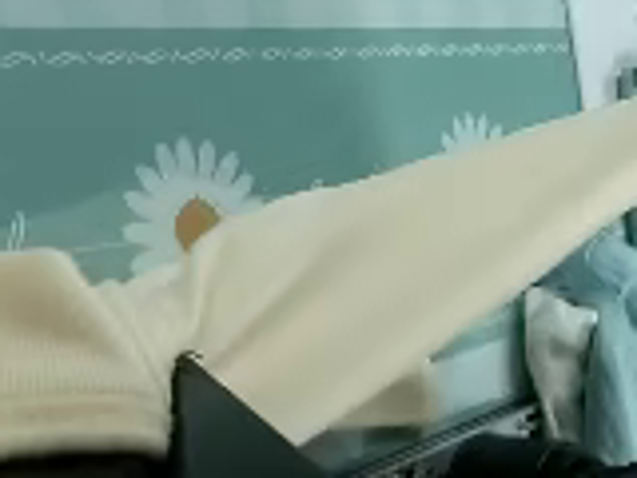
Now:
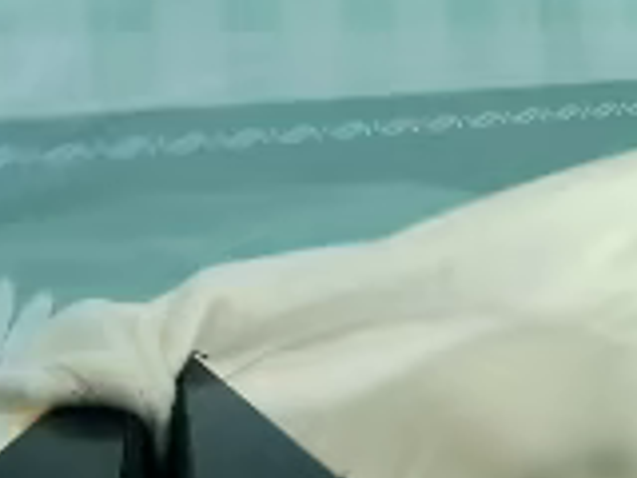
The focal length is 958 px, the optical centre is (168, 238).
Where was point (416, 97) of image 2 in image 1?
[128, 31]
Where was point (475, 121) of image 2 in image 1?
[187, 56]
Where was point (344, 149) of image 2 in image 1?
[59, 74]
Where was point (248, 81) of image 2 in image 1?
out of view
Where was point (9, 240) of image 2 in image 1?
out of view
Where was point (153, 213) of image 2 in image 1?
out of view
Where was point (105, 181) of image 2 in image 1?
out of view
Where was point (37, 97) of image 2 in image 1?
out of view
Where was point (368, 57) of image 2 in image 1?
out of view
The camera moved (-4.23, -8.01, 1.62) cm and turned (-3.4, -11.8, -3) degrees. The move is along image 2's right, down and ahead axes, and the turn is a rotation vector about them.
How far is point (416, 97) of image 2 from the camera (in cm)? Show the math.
In image 1: (128, 31)
Lens distortion: small
With the camera's turn undone = (128, 31) rotated by (3.4, 11.8, 3) degrees = (340, -29)
Disparity in y = -29 − 97 = -126 px
Pixels from centre = -29 − 238 = -267 px
Depth = (focal length × move down − pixels from centre × move ahead) ÷ disparity = (958 × (-8.01) − (-267) × 1.62) ÷ (-126) = (-7673.58 − (-432.54)) ÷ (-126) = -7241.04 ÷ (-126) = 57.5 cm
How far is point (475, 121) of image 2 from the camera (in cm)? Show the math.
In image 1: (187, 56)
Lens distortion: small
With the camera's turn undone = (187, 56) rotated by (3.4, 11.8, 3) degrees = (401, -3)
Disparity in y = -3 − 121 = -124 px
Pixels from centre = -3 − 238 = -241 px
Depth = (focal length × move down − pixels from centre × move ahead) ÷ disparity = (958 × (-8.01) − (-241) × 1.62) ÷ (-124) = (-7673.58 − (-390.42)) ÷ (-124) = -7283.16 ÷ (-124) = 58.7 cm
